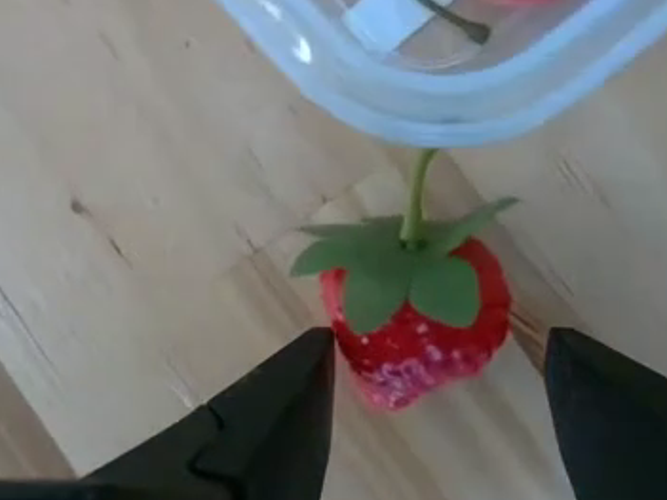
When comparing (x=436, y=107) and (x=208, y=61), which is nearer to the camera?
(x=436, y=107)

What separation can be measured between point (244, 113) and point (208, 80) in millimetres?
10

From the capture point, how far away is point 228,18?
0.426ft

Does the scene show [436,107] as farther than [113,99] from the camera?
No

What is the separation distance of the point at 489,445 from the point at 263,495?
6.9 cm

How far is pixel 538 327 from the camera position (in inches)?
4.75

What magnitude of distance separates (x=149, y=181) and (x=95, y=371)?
40 millimetres

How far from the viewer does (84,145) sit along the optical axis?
0.132m

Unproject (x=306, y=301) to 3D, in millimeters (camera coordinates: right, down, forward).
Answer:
(-5, 10, 126)

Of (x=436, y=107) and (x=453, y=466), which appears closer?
(x=436, y=107)

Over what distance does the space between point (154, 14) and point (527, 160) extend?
0.083 metres

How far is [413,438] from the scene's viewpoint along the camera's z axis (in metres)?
0.123

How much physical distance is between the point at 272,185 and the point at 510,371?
0.061m

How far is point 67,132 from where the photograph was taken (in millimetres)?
133

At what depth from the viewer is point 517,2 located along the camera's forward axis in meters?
0.115

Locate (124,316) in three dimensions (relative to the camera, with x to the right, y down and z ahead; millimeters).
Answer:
(-42, 14, 130)

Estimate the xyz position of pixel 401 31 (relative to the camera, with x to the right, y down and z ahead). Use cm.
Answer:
(1.4, -4.4, 12.4)

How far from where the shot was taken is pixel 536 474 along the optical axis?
12.0cm

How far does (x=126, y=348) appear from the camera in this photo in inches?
5.11

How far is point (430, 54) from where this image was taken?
124 mm

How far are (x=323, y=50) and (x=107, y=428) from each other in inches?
3.68
